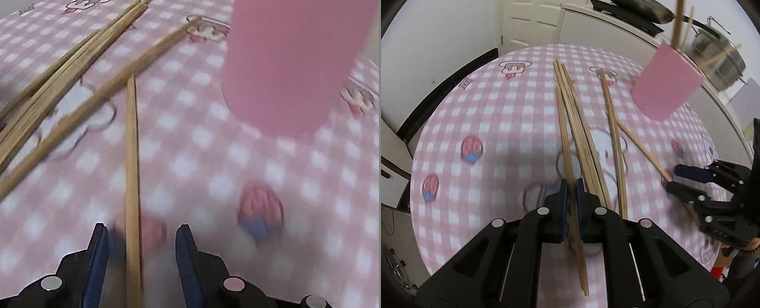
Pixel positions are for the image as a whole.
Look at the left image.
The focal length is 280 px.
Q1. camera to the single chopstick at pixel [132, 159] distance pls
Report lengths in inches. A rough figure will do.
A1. 6 in

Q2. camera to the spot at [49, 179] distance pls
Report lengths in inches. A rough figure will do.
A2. 6 in

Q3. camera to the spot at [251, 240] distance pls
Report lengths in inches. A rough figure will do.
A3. 5 in

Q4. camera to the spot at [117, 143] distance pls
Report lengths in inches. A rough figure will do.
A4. 6 in

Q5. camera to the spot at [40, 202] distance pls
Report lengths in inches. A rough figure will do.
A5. 5 in

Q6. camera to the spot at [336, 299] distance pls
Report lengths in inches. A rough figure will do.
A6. 5 in

